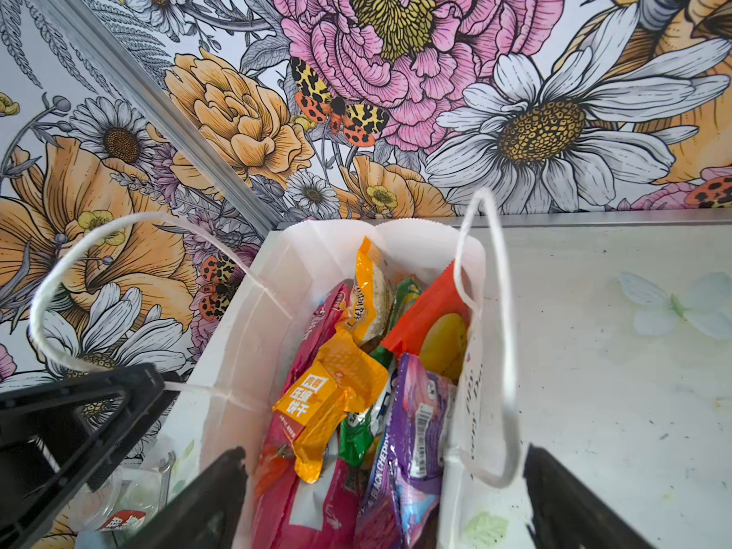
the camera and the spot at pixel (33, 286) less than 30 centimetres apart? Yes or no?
no
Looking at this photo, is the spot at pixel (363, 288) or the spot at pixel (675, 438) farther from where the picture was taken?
spot at pixel (675, 438)
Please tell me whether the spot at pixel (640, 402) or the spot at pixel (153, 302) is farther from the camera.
spot at pixel (153, 302)
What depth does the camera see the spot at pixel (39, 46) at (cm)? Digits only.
50.1
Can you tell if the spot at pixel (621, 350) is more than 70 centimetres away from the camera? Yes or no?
no
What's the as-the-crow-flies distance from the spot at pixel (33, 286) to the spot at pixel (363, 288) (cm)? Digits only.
56.1
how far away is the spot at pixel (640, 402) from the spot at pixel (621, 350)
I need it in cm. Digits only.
5.6
